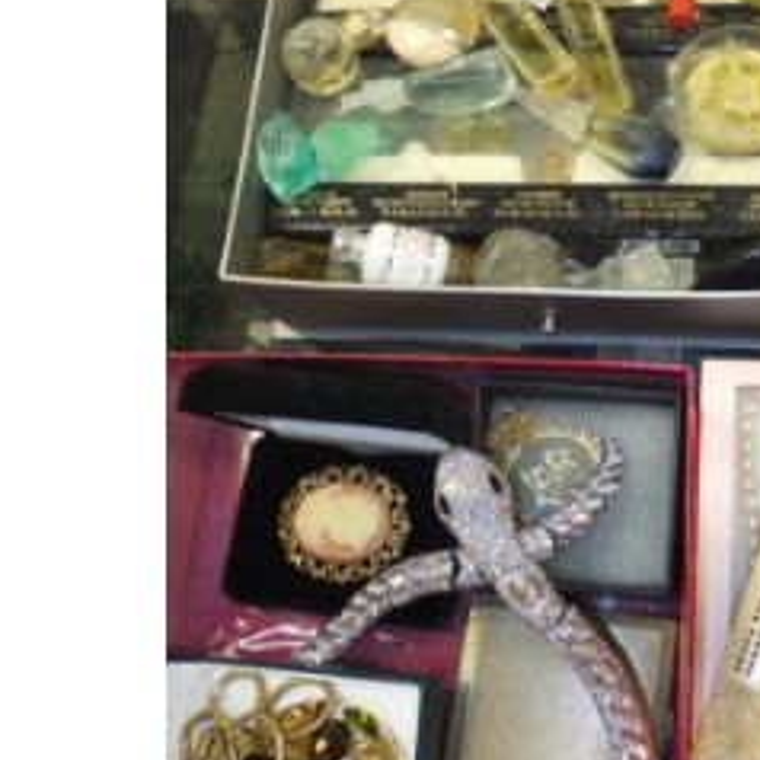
Q: Quick check: width of the black jewellery box at pixel (317, 451)? Roughly is fine.
A: 0.11 m
Q: Estimate how far from the lens the grey presentation box at pixel (560, 308) is. Roughly is fine.
A: 0.56 m
Q: how long the box lid at pixel (330, 403) is? Roughly is fine.
A: 0.11 m
